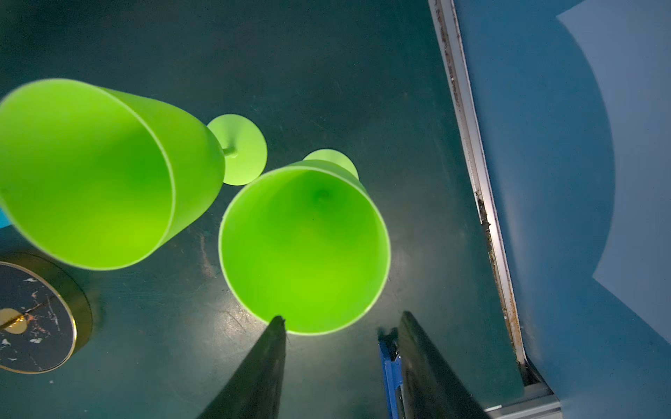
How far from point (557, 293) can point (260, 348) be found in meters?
0.350

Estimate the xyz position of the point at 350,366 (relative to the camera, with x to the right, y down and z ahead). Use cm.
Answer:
(1.8, 23.0, 33.1)

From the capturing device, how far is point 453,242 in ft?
0.940

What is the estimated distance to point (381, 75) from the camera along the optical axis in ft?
0.803

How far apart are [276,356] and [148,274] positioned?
1.049 feet

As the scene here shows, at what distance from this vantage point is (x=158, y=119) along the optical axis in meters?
0.107

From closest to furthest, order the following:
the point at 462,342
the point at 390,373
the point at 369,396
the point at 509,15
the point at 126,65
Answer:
the point at 509,15 → the point at 126,65 → the point at 390,373 → the point at 462,342 → the point at 369,396

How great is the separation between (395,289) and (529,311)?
7.90 inches

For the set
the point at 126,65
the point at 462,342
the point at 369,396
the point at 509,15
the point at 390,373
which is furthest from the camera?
the point at 369,396

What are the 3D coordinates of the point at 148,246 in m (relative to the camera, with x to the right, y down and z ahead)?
(-0.101, 0.027, 0.125)

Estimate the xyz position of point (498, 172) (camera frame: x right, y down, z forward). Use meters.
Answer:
(0.198, -0.022, 0.290)

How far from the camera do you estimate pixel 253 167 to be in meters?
0.265

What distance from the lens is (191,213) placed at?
126 mm

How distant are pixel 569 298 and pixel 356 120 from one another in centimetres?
29.8

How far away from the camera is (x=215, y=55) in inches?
9.49

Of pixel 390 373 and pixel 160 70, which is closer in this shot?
pixel 160 70

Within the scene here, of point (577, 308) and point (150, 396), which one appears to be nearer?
point (577, 308)

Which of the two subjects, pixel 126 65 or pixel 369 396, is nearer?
pixel 126 65

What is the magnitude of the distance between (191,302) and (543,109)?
445mm

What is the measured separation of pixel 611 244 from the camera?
201 mm

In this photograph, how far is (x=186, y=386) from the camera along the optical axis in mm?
343

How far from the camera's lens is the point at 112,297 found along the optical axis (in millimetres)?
309

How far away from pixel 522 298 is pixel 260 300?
1.235 feet
